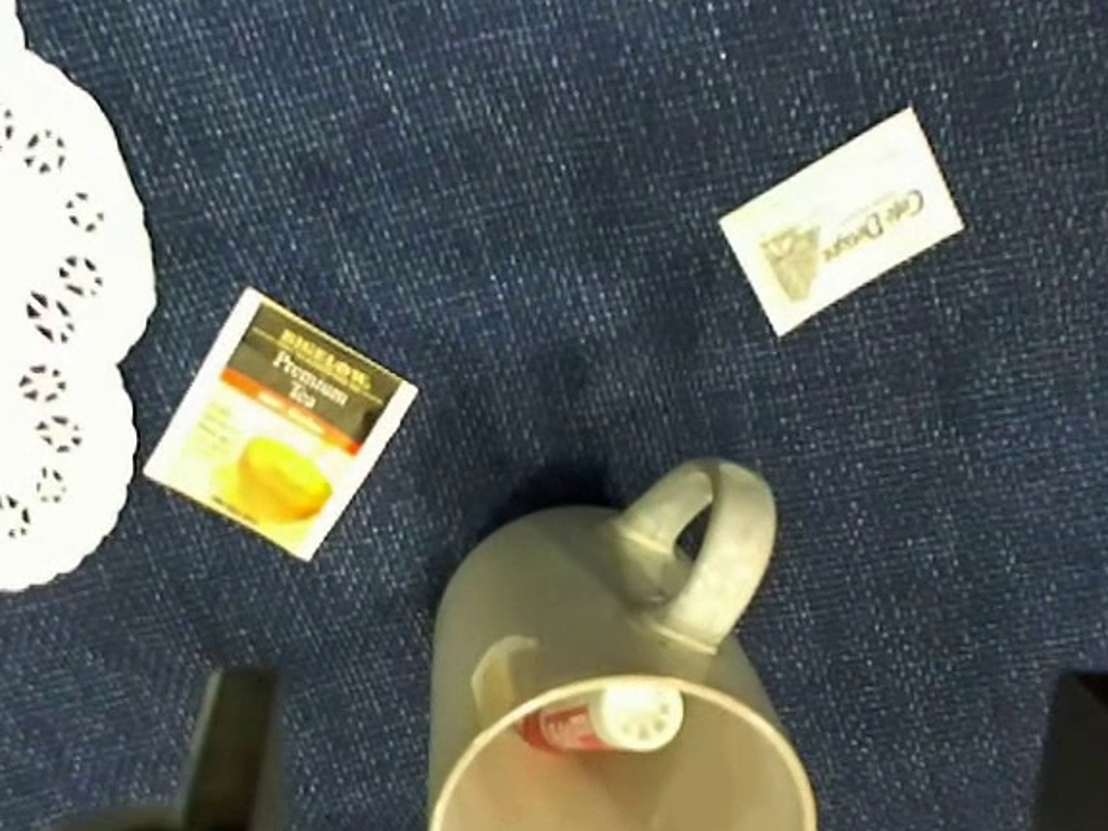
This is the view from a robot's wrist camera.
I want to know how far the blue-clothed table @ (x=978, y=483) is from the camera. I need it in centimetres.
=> 42.3
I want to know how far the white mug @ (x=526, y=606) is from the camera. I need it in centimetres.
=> 36.0
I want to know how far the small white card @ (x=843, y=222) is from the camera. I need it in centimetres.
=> 38.8
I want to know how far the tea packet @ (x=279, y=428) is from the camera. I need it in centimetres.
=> 41.1
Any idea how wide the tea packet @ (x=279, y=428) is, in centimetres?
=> 5.7
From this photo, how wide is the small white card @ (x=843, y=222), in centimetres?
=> 3.7
